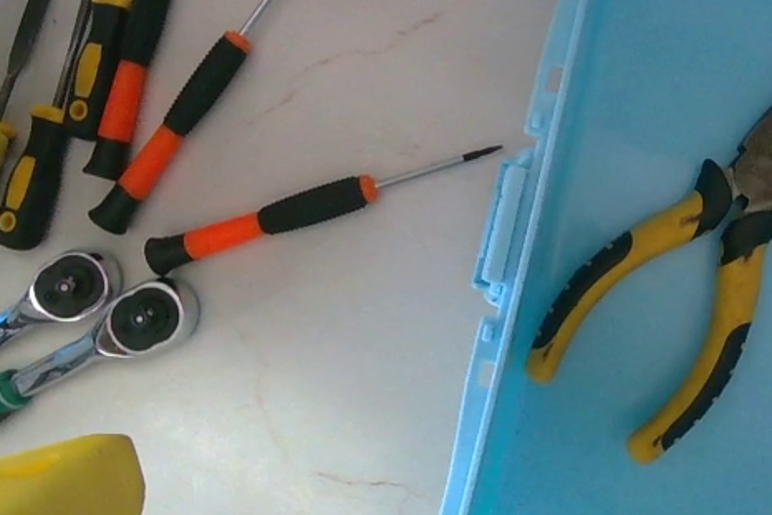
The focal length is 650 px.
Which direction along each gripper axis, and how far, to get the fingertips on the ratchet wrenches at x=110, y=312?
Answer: 13.8 cm to the left; 6.8 cm down; 14.3 cm forward
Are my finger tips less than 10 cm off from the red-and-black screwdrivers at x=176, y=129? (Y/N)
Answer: N
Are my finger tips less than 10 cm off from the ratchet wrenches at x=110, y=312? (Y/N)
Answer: N
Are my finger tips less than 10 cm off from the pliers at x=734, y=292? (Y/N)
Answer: N
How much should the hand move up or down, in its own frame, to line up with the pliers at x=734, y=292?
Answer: 4.0 cm down
